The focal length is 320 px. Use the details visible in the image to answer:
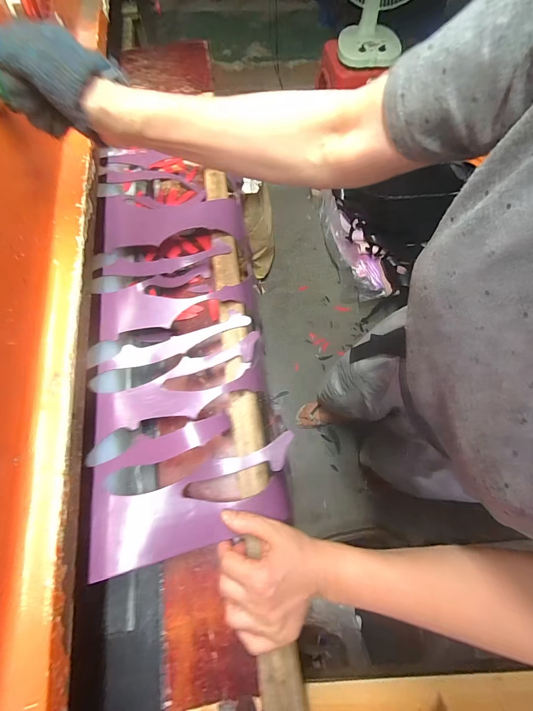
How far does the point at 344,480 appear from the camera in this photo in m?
1.194

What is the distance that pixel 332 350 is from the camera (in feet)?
4.537

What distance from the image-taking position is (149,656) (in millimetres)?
312

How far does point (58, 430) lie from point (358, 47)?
1.643 meters

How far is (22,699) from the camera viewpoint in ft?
0.702

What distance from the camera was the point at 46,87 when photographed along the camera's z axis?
0.241m

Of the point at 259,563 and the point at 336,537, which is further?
the point at 336,537

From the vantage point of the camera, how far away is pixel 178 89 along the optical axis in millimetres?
637

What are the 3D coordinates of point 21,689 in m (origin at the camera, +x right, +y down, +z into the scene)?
(-0.160, 0.217, 0.216)

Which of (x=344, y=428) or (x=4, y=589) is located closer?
(x=4, y=589)

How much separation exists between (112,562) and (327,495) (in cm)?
102.3

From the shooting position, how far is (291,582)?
29.6 cm

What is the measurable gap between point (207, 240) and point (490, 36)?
383mm

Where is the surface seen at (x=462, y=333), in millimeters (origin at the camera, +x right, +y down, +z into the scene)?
(141, -17, 231)

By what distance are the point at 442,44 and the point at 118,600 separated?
513mm

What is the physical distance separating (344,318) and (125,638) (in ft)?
4.239

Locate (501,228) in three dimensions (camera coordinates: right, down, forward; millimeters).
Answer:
(137, -75, 184)

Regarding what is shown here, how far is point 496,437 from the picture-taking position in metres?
0.213

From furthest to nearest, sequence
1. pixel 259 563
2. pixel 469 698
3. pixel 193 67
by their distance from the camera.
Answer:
pixel 193 67, pixel 469 698, pixel 259 563

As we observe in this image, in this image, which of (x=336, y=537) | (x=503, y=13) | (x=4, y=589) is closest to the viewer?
(x=503, y=13)

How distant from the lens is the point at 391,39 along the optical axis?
118.1cm

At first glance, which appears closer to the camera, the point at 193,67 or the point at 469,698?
the point at 469,698

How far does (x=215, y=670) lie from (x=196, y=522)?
13.7 cm
